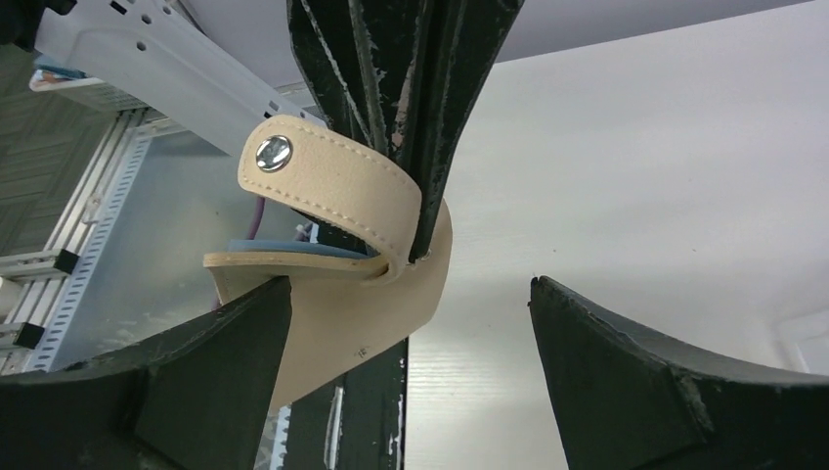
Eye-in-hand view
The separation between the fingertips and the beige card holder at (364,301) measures 17mm.
